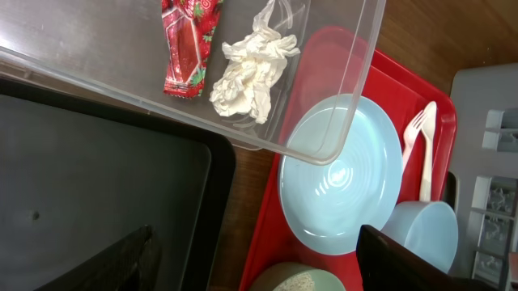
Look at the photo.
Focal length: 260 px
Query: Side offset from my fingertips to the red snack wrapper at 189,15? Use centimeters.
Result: left by 5.7 cm
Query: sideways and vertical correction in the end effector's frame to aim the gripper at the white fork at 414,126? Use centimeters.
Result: right by 22.0 cm, down by 6.5 cm
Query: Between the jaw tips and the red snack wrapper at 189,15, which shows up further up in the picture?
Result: the red snack wrapper at 189,15
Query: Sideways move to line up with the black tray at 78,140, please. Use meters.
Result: left by 0.139 m
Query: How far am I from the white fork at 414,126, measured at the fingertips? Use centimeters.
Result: about 35.8 cm
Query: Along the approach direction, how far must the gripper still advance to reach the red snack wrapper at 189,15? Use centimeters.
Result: about 17.0 cm
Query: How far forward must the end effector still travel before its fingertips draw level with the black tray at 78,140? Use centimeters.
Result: about 11.0 cm
